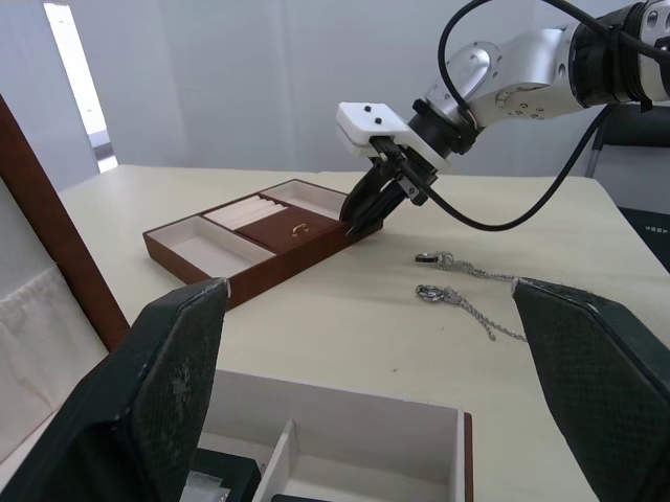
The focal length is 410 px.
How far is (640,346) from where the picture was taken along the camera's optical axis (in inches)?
2.54

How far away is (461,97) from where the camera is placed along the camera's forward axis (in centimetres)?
33.6

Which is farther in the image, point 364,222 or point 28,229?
point 364,222

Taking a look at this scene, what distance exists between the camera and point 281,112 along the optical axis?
811 mm

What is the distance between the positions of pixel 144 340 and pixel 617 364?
0.075 metres

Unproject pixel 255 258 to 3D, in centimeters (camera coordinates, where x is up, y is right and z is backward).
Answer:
(-1.3, -7.6, -40.0)

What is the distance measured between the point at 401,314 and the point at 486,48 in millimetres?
219

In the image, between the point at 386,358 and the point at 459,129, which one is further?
the point at 459,129

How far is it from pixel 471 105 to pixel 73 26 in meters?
0.904

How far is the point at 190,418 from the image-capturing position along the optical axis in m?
0.074

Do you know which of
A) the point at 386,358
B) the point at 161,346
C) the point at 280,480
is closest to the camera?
the point at 161,346

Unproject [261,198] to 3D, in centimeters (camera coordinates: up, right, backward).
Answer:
(5.7, -9.0, -50.5)

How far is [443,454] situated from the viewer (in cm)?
18.6

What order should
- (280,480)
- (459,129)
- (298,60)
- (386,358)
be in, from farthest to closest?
1. (298,60)
2. (459,129)
3. (386,358)
4. (280,480)

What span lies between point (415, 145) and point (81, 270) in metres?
0.255

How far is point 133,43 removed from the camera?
2.667ft

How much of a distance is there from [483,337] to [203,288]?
25.2 cm

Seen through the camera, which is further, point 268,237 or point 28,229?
point 268,237

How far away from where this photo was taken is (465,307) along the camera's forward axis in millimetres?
323

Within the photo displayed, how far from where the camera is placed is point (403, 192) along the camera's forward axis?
38.4cm

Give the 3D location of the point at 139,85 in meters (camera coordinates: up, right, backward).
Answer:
(0.324, -0.396, -0.840)

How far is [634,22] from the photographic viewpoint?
253mm

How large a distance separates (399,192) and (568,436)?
317mm
